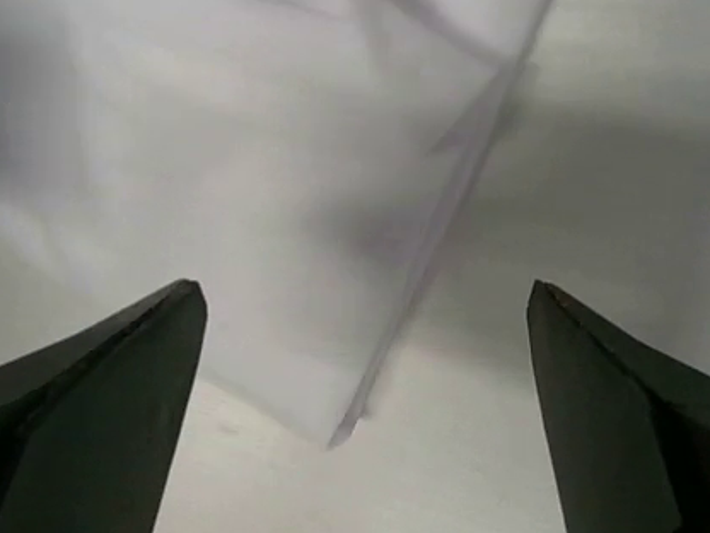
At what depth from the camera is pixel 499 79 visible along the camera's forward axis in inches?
6.72

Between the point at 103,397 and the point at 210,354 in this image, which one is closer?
the point at 103,397

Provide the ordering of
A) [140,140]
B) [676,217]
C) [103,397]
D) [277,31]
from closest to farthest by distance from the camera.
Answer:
[103,397] → [676,217] → [277,31] → [140,140]

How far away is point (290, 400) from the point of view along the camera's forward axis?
27.7 cm

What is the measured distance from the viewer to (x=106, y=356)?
0.335 ft

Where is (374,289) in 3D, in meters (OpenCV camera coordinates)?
(0.007, 0.008, 0.227)

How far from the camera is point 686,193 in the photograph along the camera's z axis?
164mm

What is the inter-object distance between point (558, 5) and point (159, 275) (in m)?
0.187

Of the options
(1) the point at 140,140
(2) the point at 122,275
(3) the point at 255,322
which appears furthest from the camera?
(2) the point at 122,275

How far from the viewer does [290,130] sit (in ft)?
0.684

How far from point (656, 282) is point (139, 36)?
17.6cm

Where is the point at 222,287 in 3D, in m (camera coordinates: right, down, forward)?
(-0.050, 0.008, 0.261)

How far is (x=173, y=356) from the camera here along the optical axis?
132mm

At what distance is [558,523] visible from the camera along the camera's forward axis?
0.246m

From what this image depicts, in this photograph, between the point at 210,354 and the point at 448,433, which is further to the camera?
the point at 210,354

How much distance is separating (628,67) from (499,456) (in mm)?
146

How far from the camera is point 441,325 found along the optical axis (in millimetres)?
222

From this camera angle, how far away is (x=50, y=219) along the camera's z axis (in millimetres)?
287

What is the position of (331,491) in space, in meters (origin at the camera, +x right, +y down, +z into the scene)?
(-0.010, 0.097, 0.297)

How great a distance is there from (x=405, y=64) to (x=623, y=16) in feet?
0.191

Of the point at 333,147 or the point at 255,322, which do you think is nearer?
the point at 333,147

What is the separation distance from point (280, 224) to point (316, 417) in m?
0.088

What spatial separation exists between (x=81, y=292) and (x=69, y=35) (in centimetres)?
12.0
